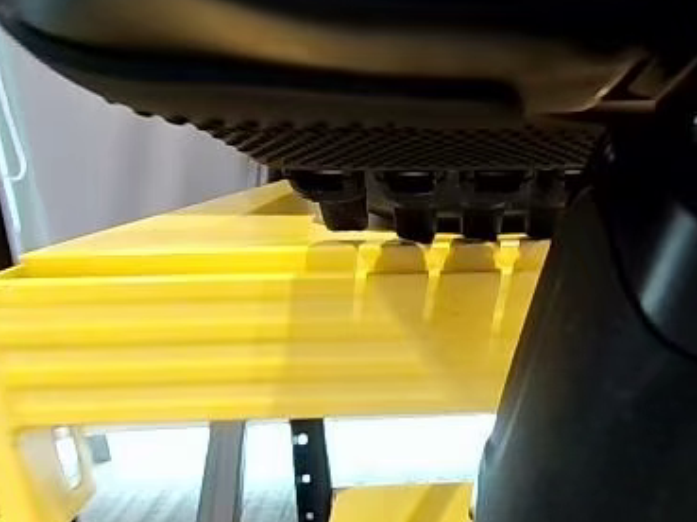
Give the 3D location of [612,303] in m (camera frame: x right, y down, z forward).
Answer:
(0.031, 0.005, 0.062)

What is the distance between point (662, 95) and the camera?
0.06 metres

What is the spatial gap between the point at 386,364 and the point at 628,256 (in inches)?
6.11

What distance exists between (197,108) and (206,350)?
0.16 meters

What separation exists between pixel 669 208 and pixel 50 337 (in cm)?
22.6

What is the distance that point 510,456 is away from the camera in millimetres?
79

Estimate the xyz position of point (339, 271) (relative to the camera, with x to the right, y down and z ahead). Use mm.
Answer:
(-3, 4, 200)

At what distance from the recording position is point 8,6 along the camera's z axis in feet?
0.20

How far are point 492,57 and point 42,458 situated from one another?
0.850 feet

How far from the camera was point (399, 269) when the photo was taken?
0.20 meters

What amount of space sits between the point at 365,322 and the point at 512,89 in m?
0.15

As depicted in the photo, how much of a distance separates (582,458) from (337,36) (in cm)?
5.7

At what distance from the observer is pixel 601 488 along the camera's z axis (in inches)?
2.67

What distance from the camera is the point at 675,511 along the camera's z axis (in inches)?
2.49

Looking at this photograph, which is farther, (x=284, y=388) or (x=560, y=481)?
(x=284, y=388)

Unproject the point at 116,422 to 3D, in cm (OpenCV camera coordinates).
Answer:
(-8.7, 6.3, 23.8)

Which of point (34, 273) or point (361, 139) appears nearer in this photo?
point (361, 139)

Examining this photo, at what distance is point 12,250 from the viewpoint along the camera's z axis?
0.831 ft

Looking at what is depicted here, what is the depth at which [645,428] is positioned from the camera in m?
0.06

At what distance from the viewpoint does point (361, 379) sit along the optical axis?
21.4 centimetres

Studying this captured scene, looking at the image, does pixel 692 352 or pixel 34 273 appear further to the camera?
pixel 34 273
